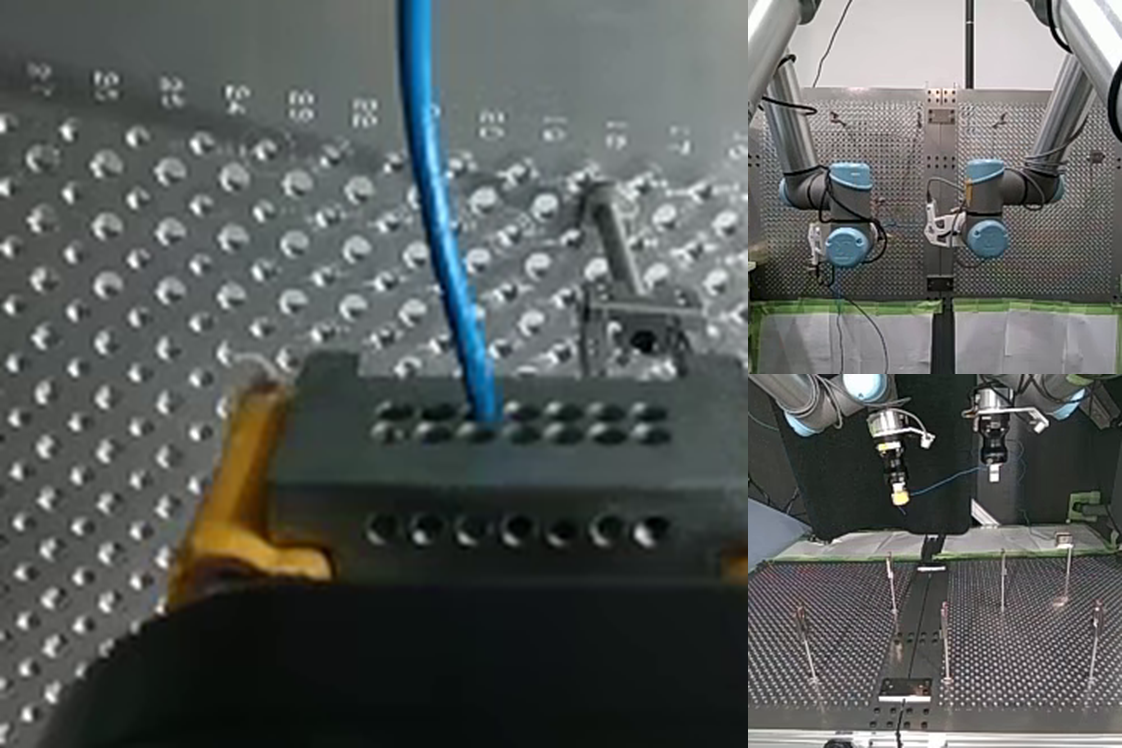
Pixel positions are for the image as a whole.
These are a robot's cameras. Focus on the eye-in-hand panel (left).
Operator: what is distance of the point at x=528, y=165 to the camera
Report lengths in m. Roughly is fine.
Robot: 0.46
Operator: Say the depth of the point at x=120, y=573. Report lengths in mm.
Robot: 530
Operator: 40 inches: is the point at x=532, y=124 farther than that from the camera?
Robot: No.
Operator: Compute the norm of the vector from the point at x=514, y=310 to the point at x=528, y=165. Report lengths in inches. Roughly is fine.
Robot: 2
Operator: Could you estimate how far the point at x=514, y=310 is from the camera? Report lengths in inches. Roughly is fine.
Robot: 19
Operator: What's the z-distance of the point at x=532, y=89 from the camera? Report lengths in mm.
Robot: 445
